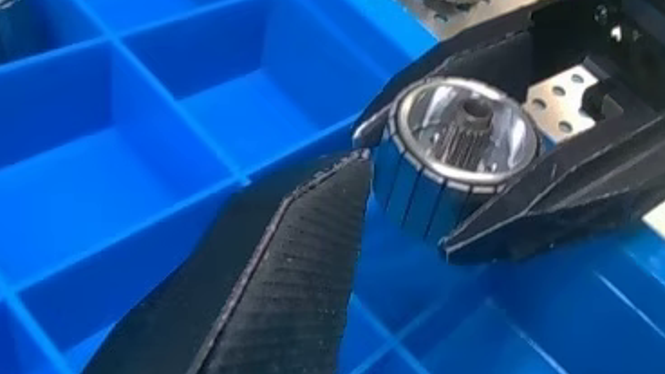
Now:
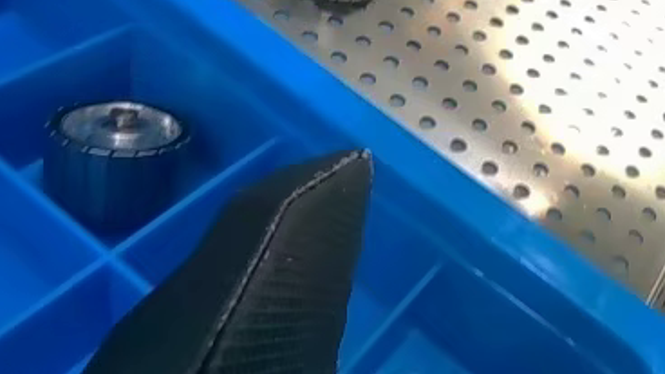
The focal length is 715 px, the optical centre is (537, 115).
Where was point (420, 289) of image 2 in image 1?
hidden
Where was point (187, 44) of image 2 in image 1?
[321, 8]
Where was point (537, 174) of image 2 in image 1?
hidden
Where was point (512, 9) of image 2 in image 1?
hidden
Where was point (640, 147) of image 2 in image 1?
out of view
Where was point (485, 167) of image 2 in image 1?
hidden
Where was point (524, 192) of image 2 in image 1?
hidden
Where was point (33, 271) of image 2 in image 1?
[167, 191]
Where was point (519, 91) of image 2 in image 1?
hidden
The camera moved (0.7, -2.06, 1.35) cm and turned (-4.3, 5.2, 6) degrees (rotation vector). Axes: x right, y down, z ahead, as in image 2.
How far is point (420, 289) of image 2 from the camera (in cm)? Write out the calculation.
In image 1: hidden, so can't triangulate
Estimated depth ≈ 18.0 cm
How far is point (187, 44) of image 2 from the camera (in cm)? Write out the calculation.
In image 1: (321, 8)
Lens distortion: small
Corrected for the turn = (321, 8) rotated by (4.3, -5.2, -6) degrees = (231, -24)
Disparity in y = -24 - 44 = -68 px
Pixels from centre = -24 - 115 = -139 px
Depth = (focal length × move down - pixels from centre × move ahead) / disparity = (715 × (-2.06) - (-139) × 1.35) / (-68) = (-1472.9 - (-187.65)) / (-68) = -1285.25 / (-68) = 18.9 cm
